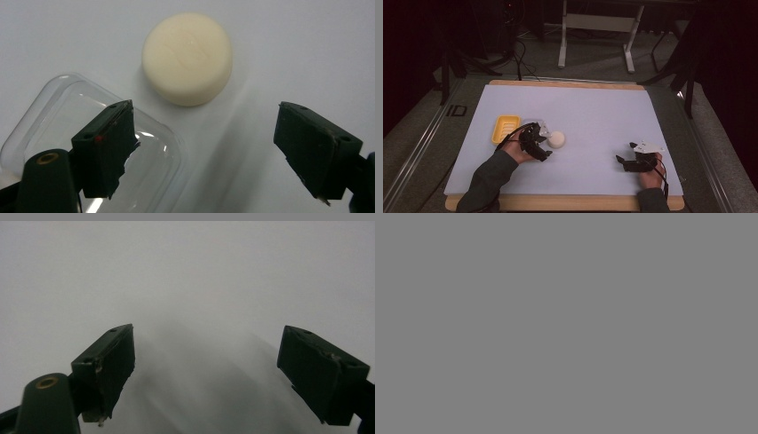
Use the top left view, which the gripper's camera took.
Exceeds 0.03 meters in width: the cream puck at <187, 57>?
yes
